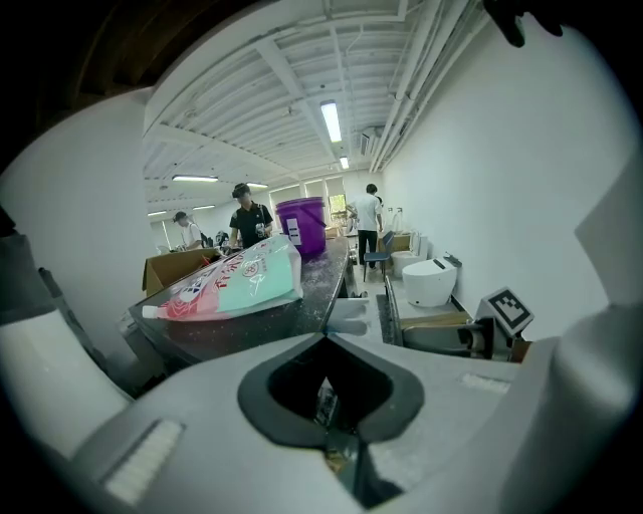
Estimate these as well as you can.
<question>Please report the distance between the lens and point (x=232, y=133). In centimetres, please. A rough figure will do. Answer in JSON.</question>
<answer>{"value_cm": 187}</answer>
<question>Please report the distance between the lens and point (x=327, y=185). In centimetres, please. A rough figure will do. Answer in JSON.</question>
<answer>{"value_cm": 447}</answer>
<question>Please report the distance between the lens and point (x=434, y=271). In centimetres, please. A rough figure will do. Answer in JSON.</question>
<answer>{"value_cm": 147}</answer>
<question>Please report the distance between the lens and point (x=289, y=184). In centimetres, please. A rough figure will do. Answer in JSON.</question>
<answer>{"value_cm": 441}</answer>
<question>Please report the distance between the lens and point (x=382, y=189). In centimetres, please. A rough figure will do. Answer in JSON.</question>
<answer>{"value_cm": 445}</answer>
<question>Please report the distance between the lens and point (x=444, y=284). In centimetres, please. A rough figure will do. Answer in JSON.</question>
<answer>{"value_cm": 143}</answer>
